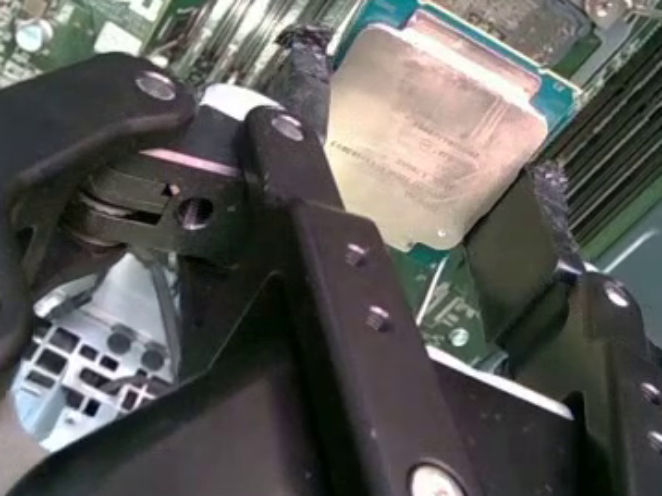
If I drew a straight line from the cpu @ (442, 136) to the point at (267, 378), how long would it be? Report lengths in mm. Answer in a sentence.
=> The Euclidean distance from the cpu @ (442, 136) to the point at (267, 378) measures 80 mm.
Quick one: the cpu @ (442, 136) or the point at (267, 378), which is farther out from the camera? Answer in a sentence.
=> Of the point at (267, 378) and the cpu @ (442, 136), the more remote from the camera is the cpu @ (442, 136).
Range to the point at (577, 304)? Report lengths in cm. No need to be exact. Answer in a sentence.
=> The point at (577, 304) is at a depth of 12 cm.
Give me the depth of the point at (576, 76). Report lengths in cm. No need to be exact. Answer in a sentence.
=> From the lens, the point at (576, 76) is about 23 cm away.
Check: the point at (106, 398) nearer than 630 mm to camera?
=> yes
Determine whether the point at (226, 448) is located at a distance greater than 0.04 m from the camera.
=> yes
